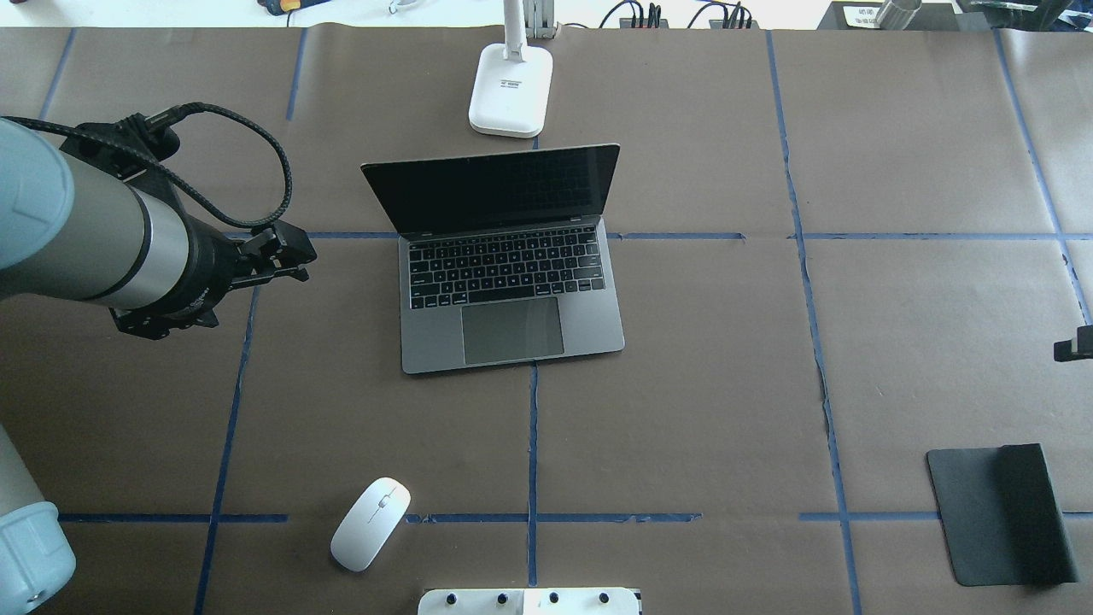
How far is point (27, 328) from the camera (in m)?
0.832
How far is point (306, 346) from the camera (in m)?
0.831
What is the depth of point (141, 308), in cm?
39.6
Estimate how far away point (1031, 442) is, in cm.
79.0
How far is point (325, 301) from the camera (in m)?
0.856
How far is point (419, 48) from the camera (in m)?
1.024
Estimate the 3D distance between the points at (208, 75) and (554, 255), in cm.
66.5
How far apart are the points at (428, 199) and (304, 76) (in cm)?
33.2
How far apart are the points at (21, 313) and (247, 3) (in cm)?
72.5
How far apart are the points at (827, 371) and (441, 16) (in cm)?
96.8
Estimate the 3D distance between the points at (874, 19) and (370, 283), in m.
1.013
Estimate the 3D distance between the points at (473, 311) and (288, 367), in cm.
26.5
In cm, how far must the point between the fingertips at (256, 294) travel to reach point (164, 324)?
8.0
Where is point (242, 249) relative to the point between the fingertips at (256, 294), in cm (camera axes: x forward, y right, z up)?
-9.4, 3.5, 3.2
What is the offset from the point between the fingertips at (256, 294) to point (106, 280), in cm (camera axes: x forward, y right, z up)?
-22.6, 2.8, 0.3
